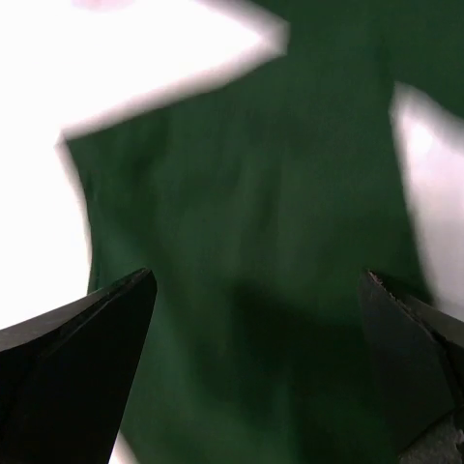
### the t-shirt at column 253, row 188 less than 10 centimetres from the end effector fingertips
yes

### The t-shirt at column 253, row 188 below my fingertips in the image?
no

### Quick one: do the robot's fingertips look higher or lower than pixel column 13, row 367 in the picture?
higher

